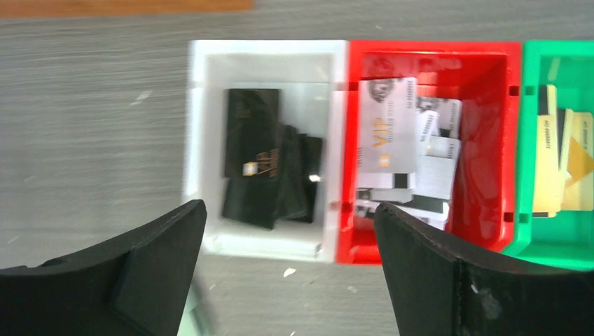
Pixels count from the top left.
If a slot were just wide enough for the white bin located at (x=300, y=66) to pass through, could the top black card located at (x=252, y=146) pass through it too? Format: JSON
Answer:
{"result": "yes"}
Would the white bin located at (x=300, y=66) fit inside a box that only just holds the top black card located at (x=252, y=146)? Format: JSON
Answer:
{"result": "no"}
